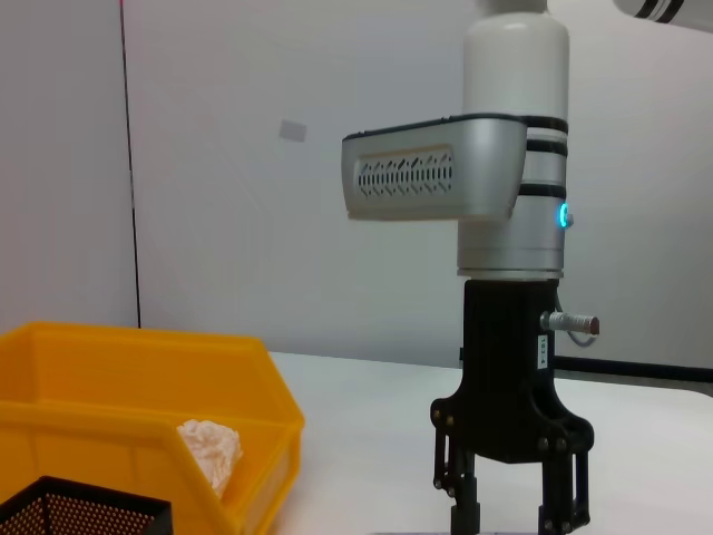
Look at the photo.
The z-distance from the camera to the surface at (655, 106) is 2300mm.
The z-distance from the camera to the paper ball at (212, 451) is 480mm.
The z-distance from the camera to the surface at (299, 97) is 764mm.
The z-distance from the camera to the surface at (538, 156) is 312mm.
